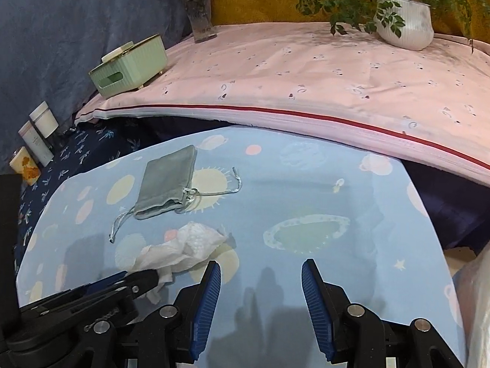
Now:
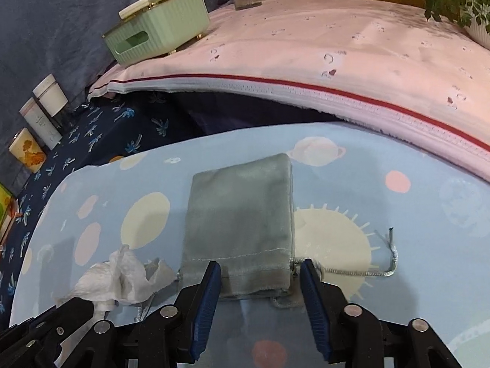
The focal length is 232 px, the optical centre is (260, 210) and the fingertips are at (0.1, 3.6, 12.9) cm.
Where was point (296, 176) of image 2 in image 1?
[198, 156]
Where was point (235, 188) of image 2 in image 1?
[167, 165]
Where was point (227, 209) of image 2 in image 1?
[162, 175]
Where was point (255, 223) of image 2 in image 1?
[173, 178]
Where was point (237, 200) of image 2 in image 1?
[167, 170]
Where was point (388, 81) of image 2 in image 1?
[253, 94]
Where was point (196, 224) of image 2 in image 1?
[146, 184]
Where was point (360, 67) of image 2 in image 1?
[239, 90]
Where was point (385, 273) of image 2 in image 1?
[233, 190]
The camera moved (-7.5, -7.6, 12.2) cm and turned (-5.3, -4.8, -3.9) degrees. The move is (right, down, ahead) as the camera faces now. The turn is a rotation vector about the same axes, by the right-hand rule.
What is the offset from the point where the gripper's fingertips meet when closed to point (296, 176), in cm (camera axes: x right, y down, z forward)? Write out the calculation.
In image 1: (198, 156)
Lens distortion: too large to triangulate
Depth: about 16.0 cm
Right of the camera = (x - centre x) * depth / focal length = (296 - 260) * 16.0 / 232 = 2.5 cm
Down from the camera = (y - centre y) * depth / focal length = (176 - 210) * 16.0 / 232 = -2.3 cm
From the fingertips = (right, down, depth) - fingertips = (2.5, -2.3, 16.0) - (0.1, 3.6, 12.9) = (2.4, -5.9, 3.1) cm
Between the fingers? no
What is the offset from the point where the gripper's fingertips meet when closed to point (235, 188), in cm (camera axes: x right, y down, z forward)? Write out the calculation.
In image 1: (167, 165)
Lens distortion: too large to triangulate
Depth: about 15.9 cm
Right of the camera = (x - centre x) * depth / focal length = (235 - 260) * 15.9 / 232 = -1.7 cm
Down from the camera = (y - centre y) * depth / focal length = (188 - 210) * 15.9 / 232 = -1.5 cm
From the fingertips = (right, down, depth) - fingertips = (-1.7, -1.5, 15.9) - (0.1, 3.6, 12.9) = (-1.8, -5.1, 3.0) cm
Between the fingers? no
